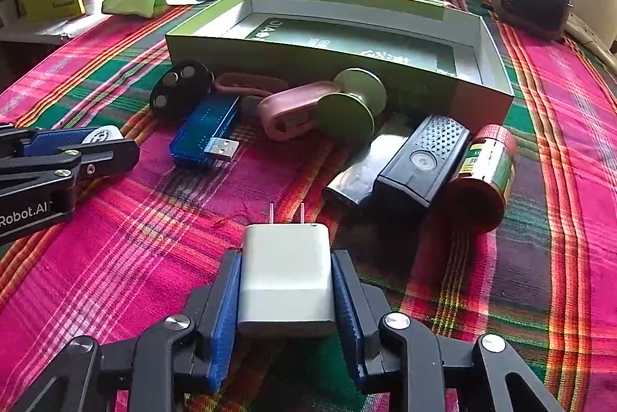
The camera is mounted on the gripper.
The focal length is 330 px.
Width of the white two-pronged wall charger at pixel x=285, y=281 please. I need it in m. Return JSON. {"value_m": 0.031}
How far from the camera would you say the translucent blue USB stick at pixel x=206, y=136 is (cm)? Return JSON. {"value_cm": 16.7}
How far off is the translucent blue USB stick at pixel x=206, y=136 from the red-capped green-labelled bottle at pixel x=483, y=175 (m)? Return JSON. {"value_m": 0.135}
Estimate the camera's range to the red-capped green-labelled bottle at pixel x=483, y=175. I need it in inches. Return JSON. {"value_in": 4.6}
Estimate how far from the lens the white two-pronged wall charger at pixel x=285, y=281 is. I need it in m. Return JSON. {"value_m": 0.104}
